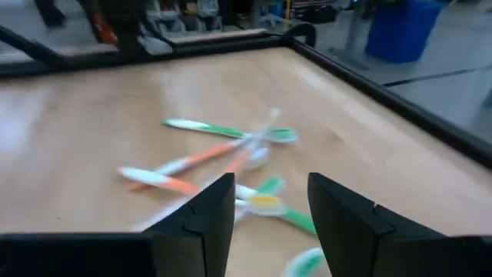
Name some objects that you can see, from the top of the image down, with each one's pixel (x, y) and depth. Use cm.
- blue plastic bin: [397, 35], 269.6 cm
- green and white spoon: [276, 135], 30.4 cm

